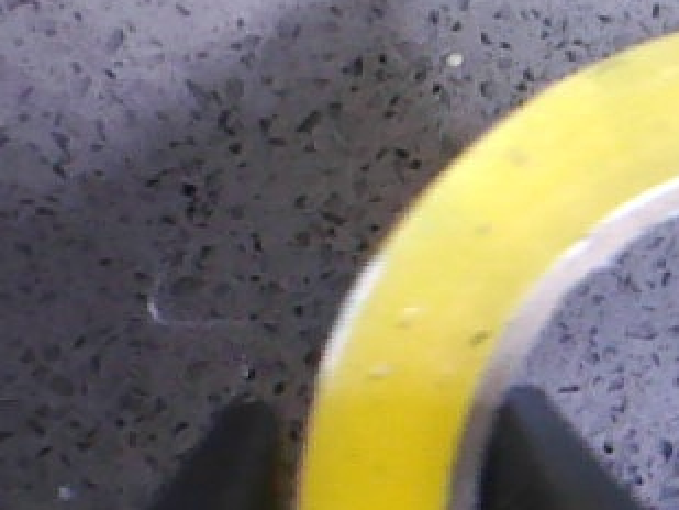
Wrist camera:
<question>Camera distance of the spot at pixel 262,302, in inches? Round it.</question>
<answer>6 inches</answer>
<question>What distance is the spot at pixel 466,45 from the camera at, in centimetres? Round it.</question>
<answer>16 centimetres</answer>
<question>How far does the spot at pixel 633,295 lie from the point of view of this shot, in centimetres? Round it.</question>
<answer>16 centimetres</answer>
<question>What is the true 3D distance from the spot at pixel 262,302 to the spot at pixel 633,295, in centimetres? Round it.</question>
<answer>6 centimetres</answer>
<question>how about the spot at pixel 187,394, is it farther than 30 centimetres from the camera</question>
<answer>no</answer>
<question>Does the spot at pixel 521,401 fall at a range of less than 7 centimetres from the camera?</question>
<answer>no</answer>
